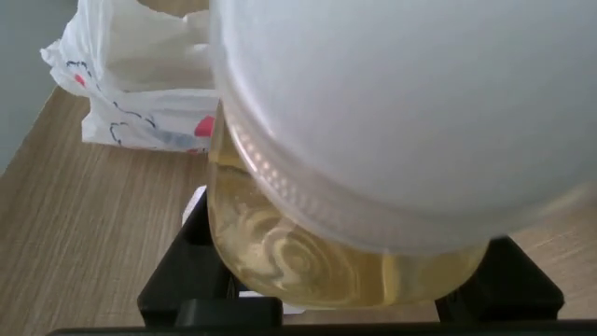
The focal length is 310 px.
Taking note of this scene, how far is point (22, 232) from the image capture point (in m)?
0.205

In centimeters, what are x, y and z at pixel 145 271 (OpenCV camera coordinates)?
(-11.3, 7.9, 22.5)

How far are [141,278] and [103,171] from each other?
0.100m

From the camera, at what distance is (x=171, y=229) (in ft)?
0.829

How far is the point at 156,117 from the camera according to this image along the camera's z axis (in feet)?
0.905

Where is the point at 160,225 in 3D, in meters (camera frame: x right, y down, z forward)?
(-0.113, 0.050, 0.251)

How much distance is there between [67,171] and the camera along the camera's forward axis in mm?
244

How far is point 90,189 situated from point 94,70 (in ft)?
0.327

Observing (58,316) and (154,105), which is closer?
(58,316)

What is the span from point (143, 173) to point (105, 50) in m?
0.105

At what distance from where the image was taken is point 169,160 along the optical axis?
29.4 cm

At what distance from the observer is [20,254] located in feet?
0.649

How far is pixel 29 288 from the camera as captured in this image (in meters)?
0.189

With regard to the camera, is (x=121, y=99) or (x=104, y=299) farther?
(x=121, y=99)

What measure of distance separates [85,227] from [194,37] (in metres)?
0.241

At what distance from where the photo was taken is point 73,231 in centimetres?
22.0
